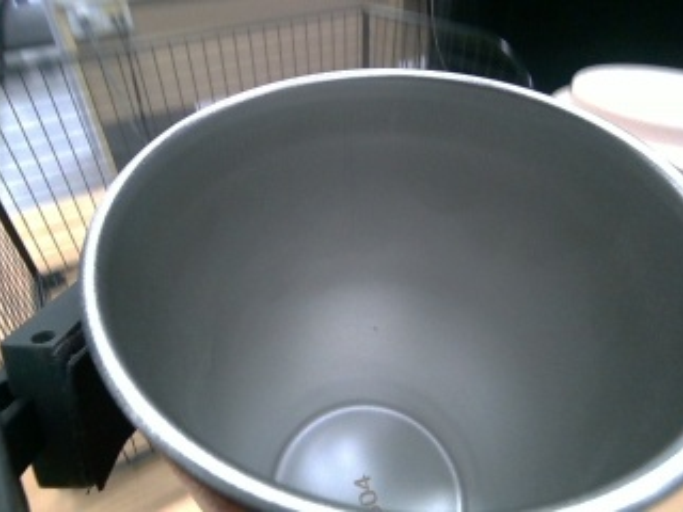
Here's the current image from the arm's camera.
Question: Need the closer of the spot at pixel (114, 37) and the spot at pixel (654, 30) to the camera.
Answer: spot at pixel (654, 30)

Question: What's the distance to the spot at pixel (199, 60) from the camera position? Answer in metres.
Answer: 1.5

Question: How far into the scene is the spot at pixel (67, 30), counting from the camera? Answer in metres.
Answer: 1.3

Question: If I'm looking through this camera, how far away is the spot at pixel (133, 82)? Answer in metres.
Answer: 1.4

Question: In this photo, does the spot at pixel (171, 485) lie less than 0.5 metres from the point the shot was taken from?
Answer: Yep.

Question: What's the distance between the spot at pixel (133, 82) and the spot at pixel (171, 485)? Answer in metres.
Answer: 1.5

Question: Can you tell if the spot at pixel (374, 370) is more than 0.3 metres away from the camera?
Answer: Nope.

